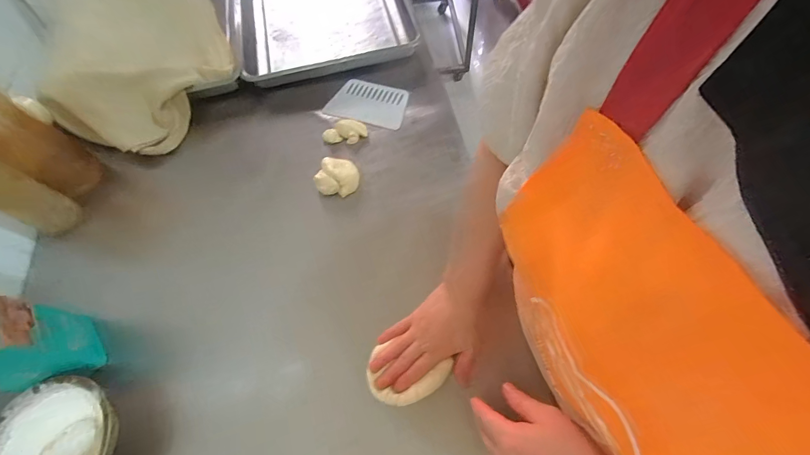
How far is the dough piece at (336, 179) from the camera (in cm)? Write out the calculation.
Edge pixels: (313, 177), (360, 177)
Real span ≈ 8.2 cm
Apparent span = 360 - 313 = 47 px
Focal length ≈ 350 px
Depth = focal length × real span / apparent span = 350 × 8.2 / 47 = 61.1 cm
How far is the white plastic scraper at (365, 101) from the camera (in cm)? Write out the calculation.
Edge pixels: (327, 102), (403, 119)
Real span ≈ 15.8 cm
Apparent span = √((403 - 327)² + (119 - 102)²) = 78 px
Depth = focal length × real span / apparent span = 350 × 15.8 / 78 = 70.9 cm
